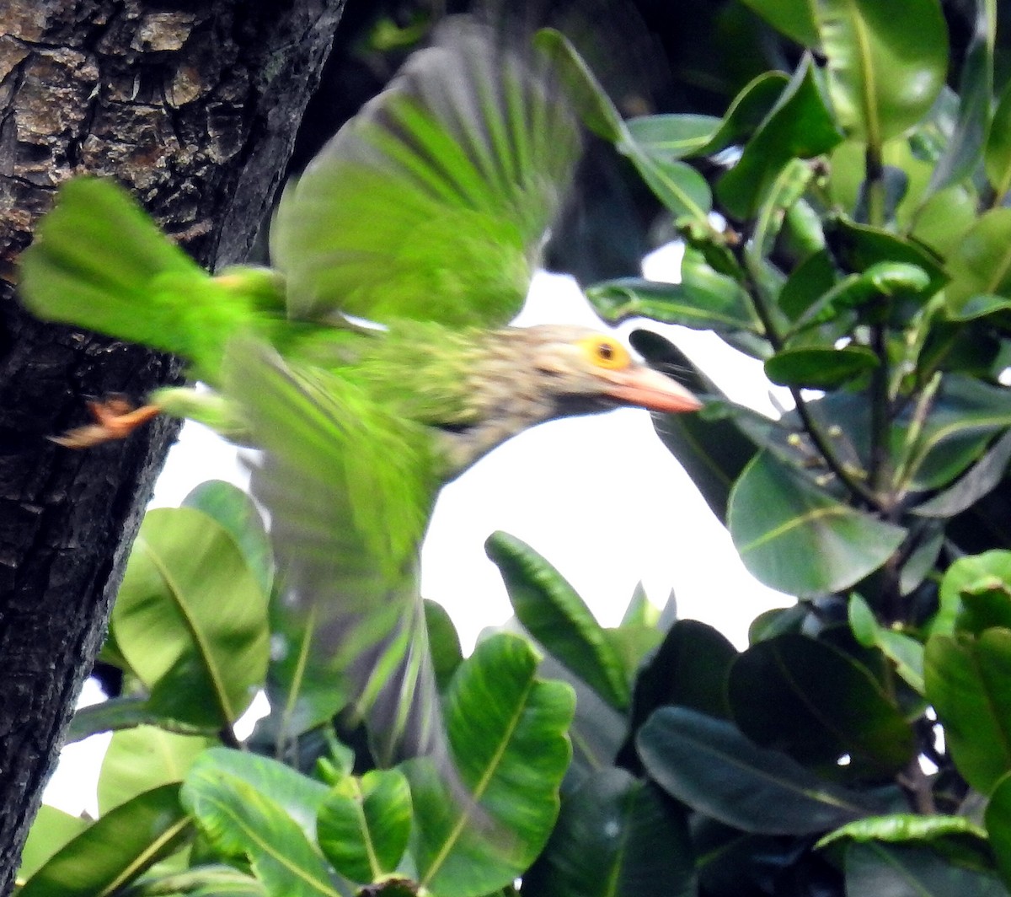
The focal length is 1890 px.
1. Need depth of the green leaf at pixel <740, 778> from the camera. Measure in inches. Roughly is fine. Digits only.
25
